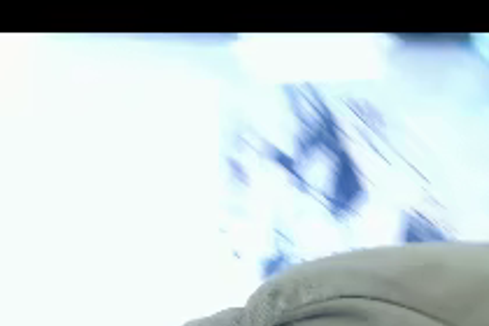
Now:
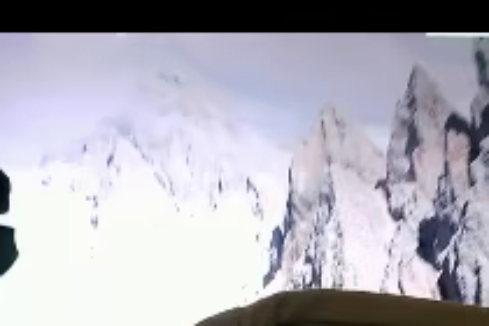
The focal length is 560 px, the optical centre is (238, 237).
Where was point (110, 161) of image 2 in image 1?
out of view
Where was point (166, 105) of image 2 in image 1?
out of view
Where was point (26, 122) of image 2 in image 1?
out of view
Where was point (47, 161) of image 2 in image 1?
out of view
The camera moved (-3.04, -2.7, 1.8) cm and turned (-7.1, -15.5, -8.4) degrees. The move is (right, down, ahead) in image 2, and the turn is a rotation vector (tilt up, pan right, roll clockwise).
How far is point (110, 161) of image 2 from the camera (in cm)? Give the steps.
Same point in image 1: out of view, so can't triangulate
Depth by eye ≈ 64.9 cm
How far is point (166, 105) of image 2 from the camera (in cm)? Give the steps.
Same point in image 1: out of view, so can't triangulate
Depth by eye ≈ 68.0 cm
